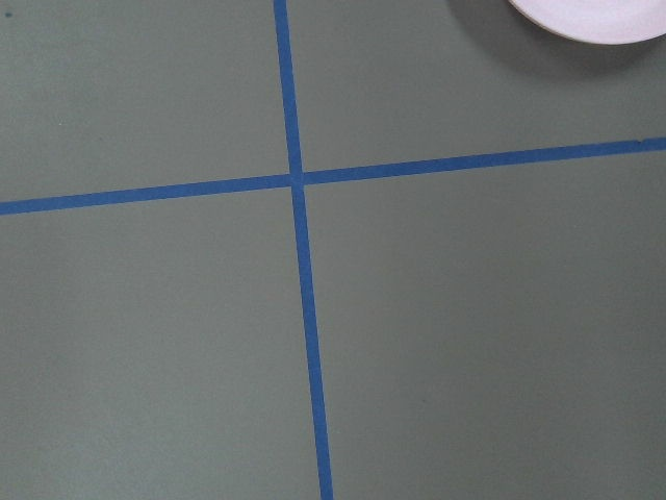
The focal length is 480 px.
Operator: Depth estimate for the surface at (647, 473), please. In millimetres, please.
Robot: 383 mm
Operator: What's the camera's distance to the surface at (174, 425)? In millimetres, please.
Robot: 391 mm
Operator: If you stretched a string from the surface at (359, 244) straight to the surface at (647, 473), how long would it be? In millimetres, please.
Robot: 295 mm
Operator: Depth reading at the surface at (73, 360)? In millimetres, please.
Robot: 391 mm
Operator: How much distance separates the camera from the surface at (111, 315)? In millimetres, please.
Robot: 389 mm
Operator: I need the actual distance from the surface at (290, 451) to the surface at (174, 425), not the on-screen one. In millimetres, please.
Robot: 97 mm
